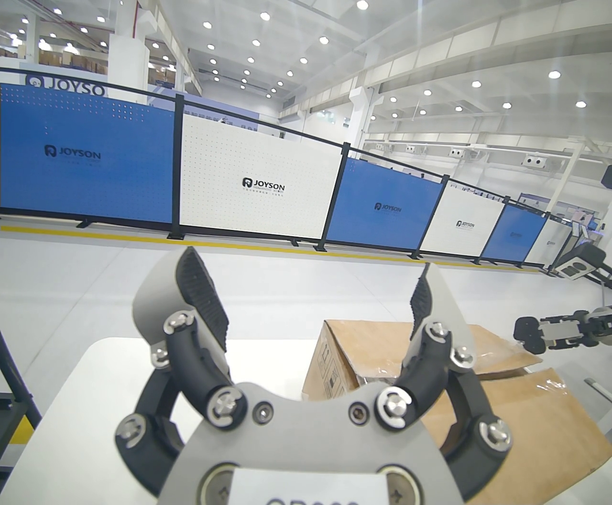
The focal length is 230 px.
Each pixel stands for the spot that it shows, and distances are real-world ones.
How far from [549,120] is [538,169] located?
1.681 meters

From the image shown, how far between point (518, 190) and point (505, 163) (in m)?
1.028

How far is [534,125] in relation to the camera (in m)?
6.822

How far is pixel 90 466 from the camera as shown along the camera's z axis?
0.767 ft

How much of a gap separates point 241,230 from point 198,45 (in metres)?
11.041

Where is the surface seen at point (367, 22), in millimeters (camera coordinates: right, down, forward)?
(1809, -7642, 7076)

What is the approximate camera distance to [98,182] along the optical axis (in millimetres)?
1714

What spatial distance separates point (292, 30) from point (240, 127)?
354.64 inches

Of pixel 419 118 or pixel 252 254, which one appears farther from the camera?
pixel 419 118

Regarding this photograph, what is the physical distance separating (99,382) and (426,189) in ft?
10.285

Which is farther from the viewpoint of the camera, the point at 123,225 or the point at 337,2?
the point at 337,2

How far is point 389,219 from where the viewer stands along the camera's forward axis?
2812mm

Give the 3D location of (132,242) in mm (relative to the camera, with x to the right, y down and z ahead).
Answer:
(-1502, -89, 1846)

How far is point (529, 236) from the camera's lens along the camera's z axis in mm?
3815

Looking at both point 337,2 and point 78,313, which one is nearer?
point 78,313

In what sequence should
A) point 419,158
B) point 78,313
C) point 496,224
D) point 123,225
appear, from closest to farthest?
point 78,313, point 123,225, point 496,224, point 419,158

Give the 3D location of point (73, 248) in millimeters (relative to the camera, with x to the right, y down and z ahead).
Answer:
(-1750, -29, 1571)

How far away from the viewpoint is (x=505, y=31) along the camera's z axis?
548.8cm

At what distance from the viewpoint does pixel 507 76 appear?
637.3 centimetres

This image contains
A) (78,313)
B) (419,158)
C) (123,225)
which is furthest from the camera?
(419,158)

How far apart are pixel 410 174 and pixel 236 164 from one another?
1912 millimetres

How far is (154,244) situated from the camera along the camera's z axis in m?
1.903

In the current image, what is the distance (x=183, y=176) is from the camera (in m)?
1.897
